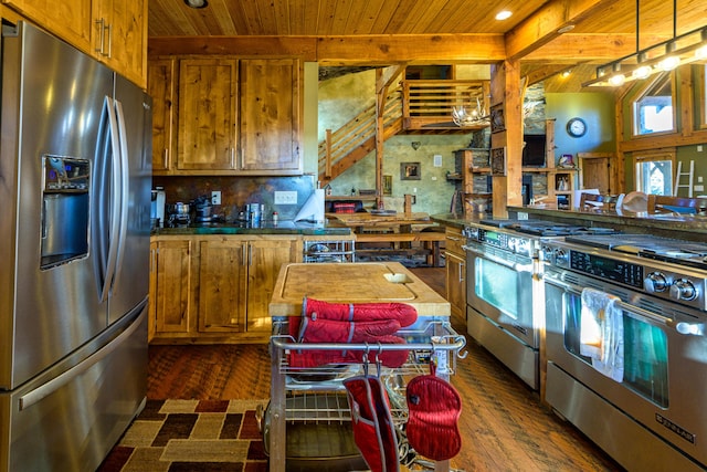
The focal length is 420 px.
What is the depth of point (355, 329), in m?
1.078
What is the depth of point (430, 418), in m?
1.020
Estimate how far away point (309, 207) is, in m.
3.824
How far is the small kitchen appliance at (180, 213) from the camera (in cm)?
369.1
